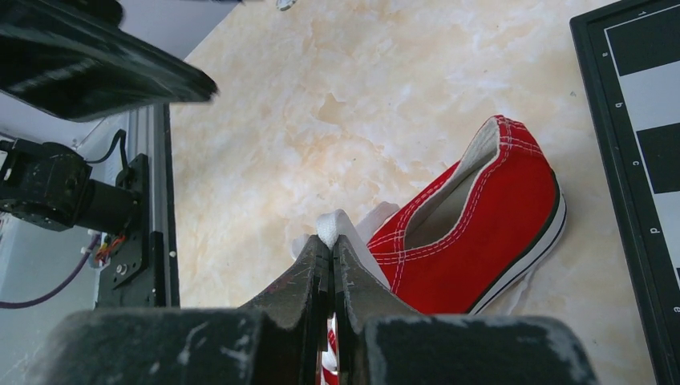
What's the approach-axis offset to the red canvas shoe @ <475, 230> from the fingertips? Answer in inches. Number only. 0.7
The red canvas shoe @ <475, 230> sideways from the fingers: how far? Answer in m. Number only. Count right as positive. 0.072
